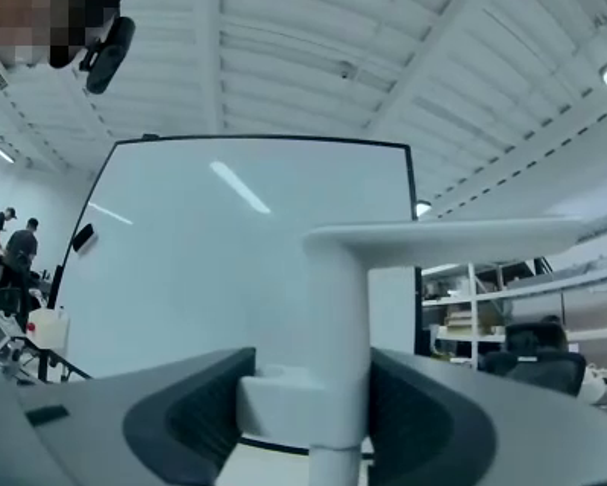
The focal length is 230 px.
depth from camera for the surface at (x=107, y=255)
25.0 in
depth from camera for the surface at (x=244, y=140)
28.9 in
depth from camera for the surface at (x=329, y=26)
47.0 in
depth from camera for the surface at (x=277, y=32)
49.8 in
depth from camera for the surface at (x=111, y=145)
102.8 in
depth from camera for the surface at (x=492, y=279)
95.5 in
